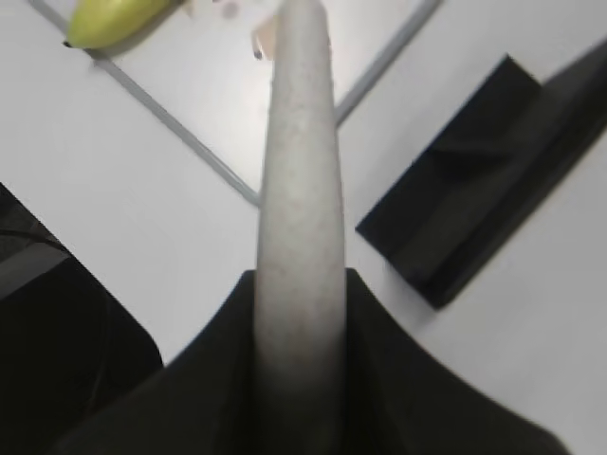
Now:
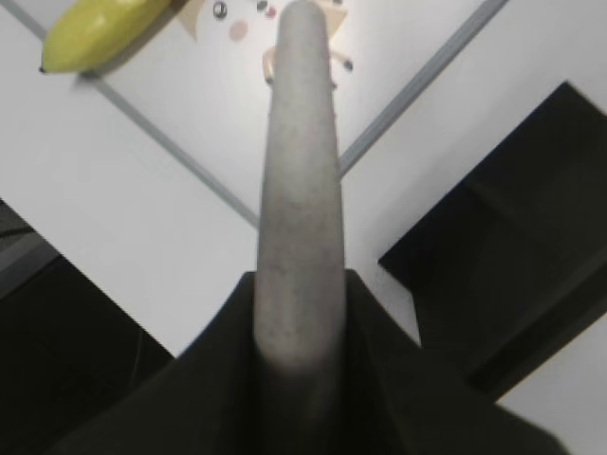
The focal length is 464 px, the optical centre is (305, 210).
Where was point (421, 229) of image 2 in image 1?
[393, 196]
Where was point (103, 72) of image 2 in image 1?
[113, 55]
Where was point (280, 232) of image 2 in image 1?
moved
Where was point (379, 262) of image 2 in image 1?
[356, 229]
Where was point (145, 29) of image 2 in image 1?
[152, 19]
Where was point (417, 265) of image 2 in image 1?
[390, 230]
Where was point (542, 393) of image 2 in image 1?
[506, 352]
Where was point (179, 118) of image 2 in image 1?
[177, 95]
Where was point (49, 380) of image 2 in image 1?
[0, 403]
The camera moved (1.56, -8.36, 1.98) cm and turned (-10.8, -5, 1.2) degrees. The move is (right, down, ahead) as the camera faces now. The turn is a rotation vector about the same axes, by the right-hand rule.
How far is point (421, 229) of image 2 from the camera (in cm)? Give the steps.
Same point in image 1: (393, 196)
Lens distortion: small
With the camera's turn undone = (393, 196) rotated by (10.8, 5, -1.2) degrees = (437, 103)
Disparity in y = 103 − 229 = -126 px
Pixels from centre = 103 − 210 = -107 px
Depth = (focal length × move down − pixels from centre × move ahead) / disparity = (464 × (-8.36) − (-107) × 1.98) / (-126) = (-3879.04 − (-211.86)) / (-126) = -3667.18 / (-126) = 29.1 cm
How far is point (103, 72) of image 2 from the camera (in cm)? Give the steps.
Same point in image 1: (113, 55)
Lens distortion: small
With the camera's turn undone = (113, 55) rotated by (10.8, 5, -1.2) degrees = (141, -39)
Disparity in y = -39 − 72 = -111 px
Pixels from centre = -39 − 210 = -249 px
Depth = (focal length × move down − pixels from centre × move ahead) / disparity = (464 × (-8.36) − (-249) × 1.98) / (-111) = (-3879.04 − (-493.02)) / (-111) = -3386.02 / (-111) = 30.5 cm
